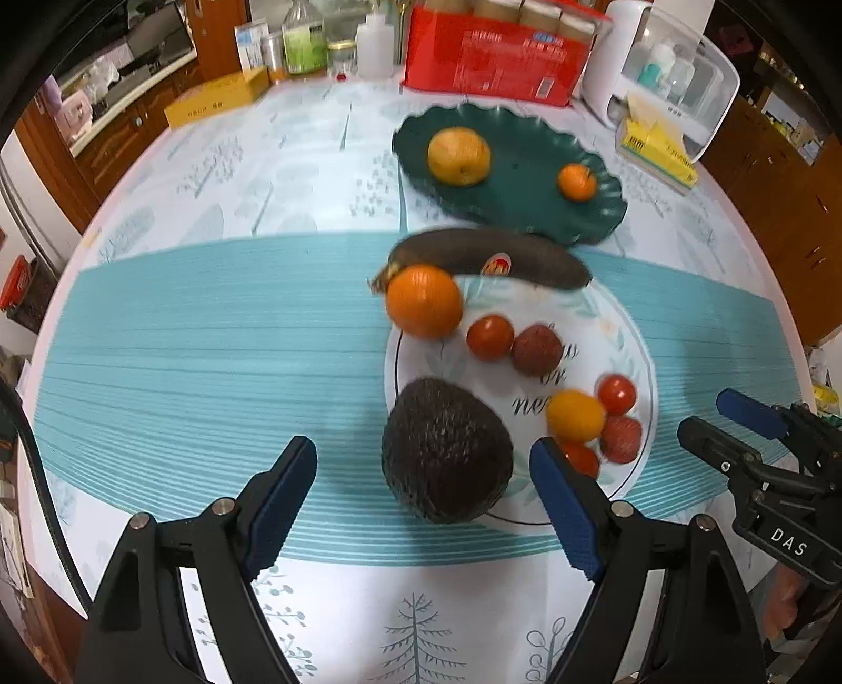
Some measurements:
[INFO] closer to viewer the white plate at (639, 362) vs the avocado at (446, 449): The avocado.
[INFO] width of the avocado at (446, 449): 61 mm.
